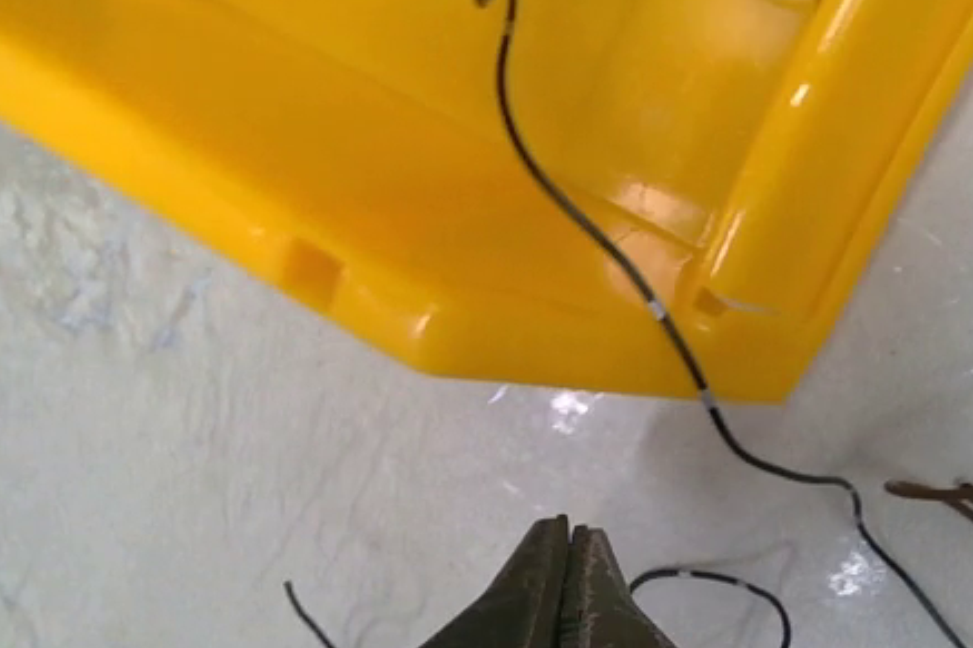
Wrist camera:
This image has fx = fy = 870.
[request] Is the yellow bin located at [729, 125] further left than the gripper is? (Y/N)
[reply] N
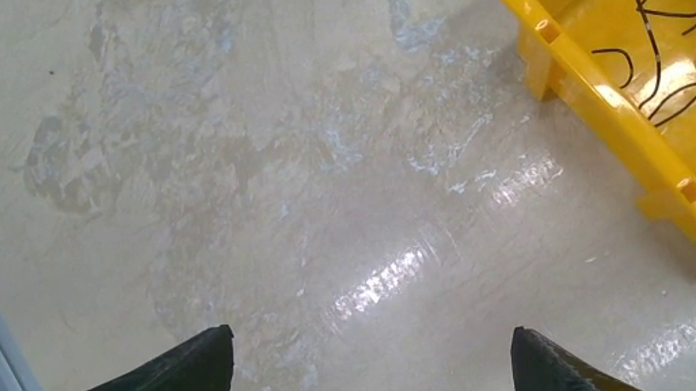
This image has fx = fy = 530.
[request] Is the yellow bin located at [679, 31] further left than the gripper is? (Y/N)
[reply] N
